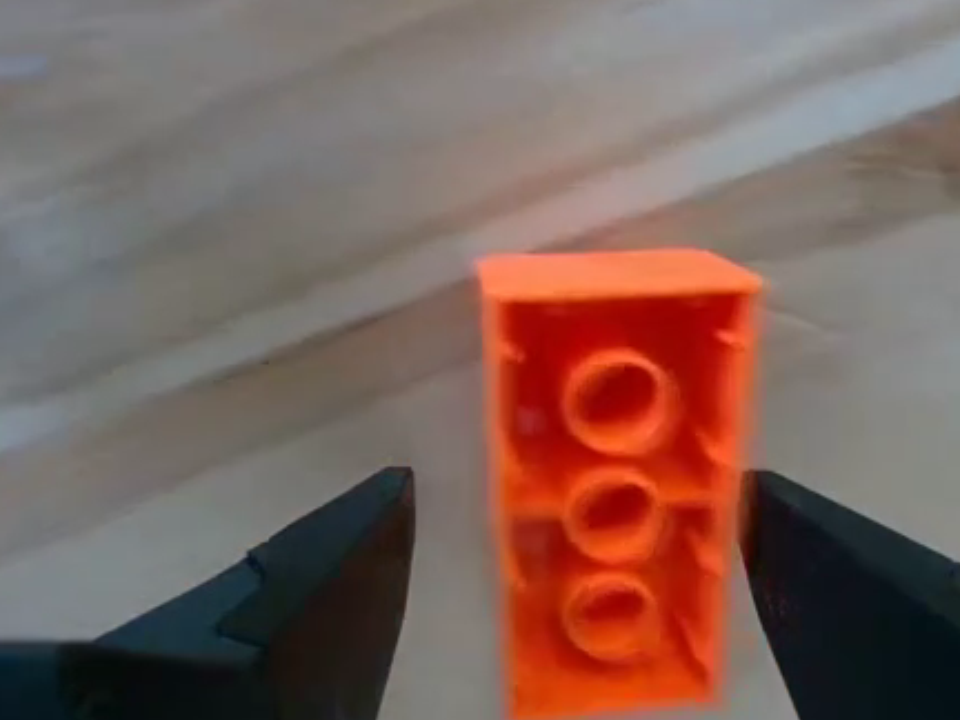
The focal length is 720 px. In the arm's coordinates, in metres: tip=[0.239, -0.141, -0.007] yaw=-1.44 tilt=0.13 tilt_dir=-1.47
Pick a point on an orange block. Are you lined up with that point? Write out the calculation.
Orange block: pixel (616, 503)
Spot straight below the gripper: (588, 505)
Offset right in the picture ≈ 0.002 m
Offset up in the picture ≈ 0.007 m
Picture right, in the arm's axes = (cos(yaw), sin(yaw)) = (cos(-1.44), sin(-1.44)) = (0.130, -0.991)
Picture up, in the arm's axes = (-sin(yaw), cos(yaw)) = (0.991, 0.130)
Move = offset right * picture right + offset up * picture up = 0.002 * (0.130, -0.991) + 0.007 * (0.991, 0.130) = (0.007, -0.001) m
New position = tip + move = (0.239, -0.141) + (0.007, -0.001) = (0.246, -0.142) m
Distance to move = sqrt(0.007^2 + (-0.001)^2) = 0.007 m
Lined up (within 0.02 m)? 0.007 < 0.02, so yes
